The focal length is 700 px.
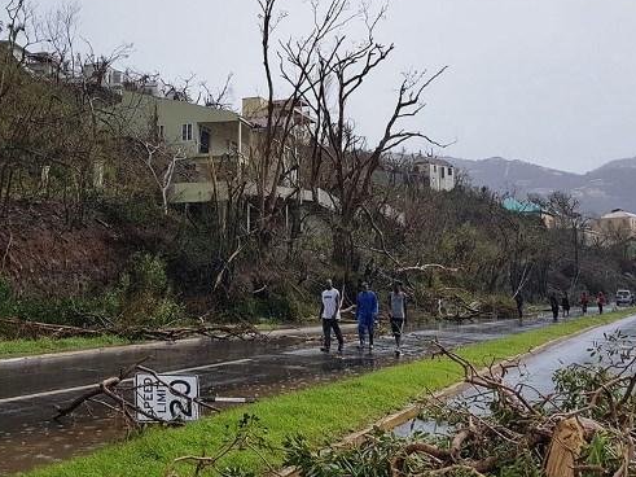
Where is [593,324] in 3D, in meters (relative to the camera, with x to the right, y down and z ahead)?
(13.41, 4.17, 34.46)

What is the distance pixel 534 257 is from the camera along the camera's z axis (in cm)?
6364

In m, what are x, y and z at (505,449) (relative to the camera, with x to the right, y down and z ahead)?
(1.41, 1.58, 5.36)

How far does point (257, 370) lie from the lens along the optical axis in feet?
48.1

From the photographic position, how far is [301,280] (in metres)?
31.3

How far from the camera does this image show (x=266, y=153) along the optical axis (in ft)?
97.7

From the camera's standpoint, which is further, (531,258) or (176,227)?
(531,258)

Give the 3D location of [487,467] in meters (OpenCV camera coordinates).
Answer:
(1.21, 1.63, 5.10)

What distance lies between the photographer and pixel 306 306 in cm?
3023

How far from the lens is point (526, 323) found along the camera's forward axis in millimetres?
36665

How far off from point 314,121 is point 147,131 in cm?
1020

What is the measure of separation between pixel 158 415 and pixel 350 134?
33.4 metres

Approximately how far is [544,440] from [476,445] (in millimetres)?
692

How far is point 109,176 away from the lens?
1128 inches

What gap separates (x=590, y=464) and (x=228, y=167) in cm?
2719

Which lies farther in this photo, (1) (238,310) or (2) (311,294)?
(2) (311,294)

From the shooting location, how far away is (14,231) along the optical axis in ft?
73.7

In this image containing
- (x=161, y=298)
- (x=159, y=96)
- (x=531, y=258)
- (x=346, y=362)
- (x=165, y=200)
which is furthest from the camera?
(x=531, y=258)

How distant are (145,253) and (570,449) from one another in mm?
22731

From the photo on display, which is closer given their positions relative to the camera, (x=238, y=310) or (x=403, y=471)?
(x=403, y=471)

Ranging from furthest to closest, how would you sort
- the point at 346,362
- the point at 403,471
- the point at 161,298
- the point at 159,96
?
the point at 159,96
the point at 161,298
the point at 346,362
the point at 403,471

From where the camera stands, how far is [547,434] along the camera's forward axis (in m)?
4.99

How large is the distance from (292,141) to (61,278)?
1871 centimetres
